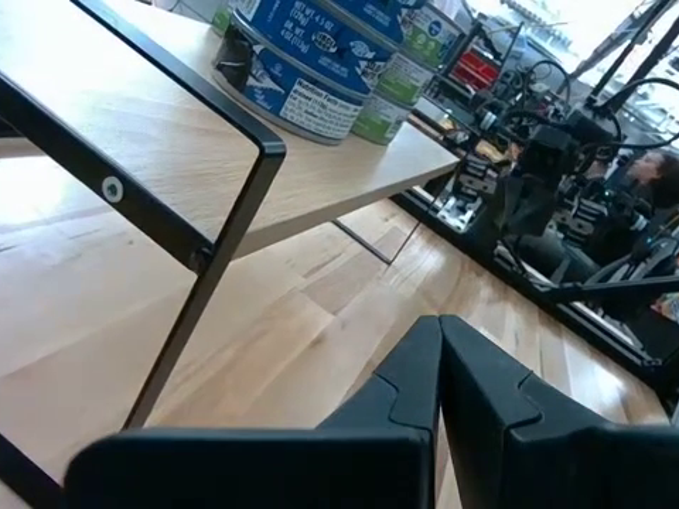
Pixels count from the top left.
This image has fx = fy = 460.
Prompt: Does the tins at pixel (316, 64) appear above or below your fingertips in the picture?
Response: Above.

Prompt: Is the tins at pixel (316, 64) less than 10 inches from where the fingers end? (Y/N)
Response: Y.

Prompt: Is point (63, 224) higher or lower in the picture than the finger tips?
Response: Higher.

